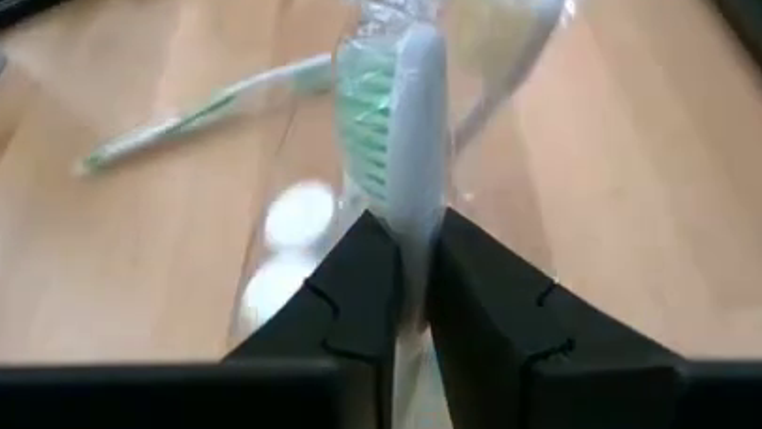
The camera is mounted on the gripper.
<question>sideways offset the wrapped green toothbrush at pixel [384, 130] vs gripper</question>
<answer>0.006 meters left.</answer>
